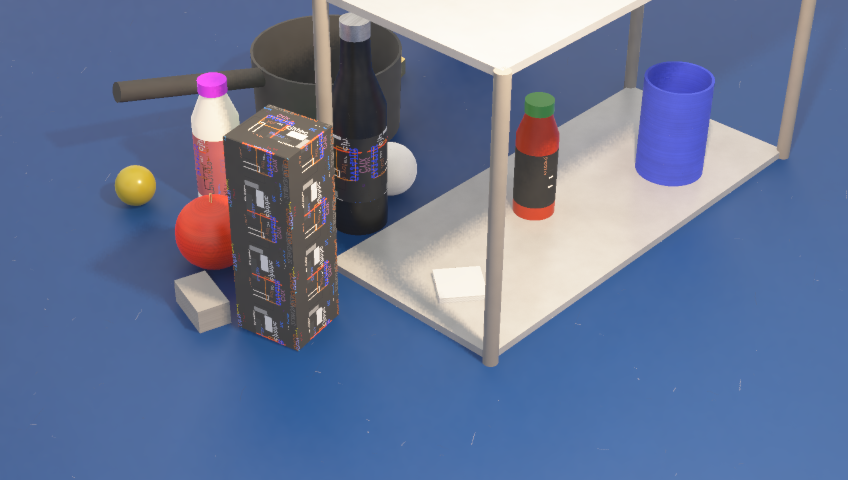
Input: Where along the depth axis is the point at (x=401, y=133), counting from the camera?
Output: 5.5 ft
Input: need distance the point at (x=288, y=325) to the box @ (x=283, y=225)
Output: 0.4 ft
Input: What's the as-the-crow-flies distance from the block @ (x=202, y=301) to the bottle @ (x=210, y=132)?
Output: 0.7 ft
Input: Which one is more distant from the lens: the point at (x=705, y=164) or the box @ (x=283, y=225)?
Output: the point at (x=705, y=164)
Input: In this picture, how far from the camera is the bottle @ (x=210, y=132)?
Output: 4.9 ft
Input: Compare the depth of the point at (x=393, y=55) and the point at (x=288, y=325); which is closer to the camera?
Output: the point at (x=288, y=325)
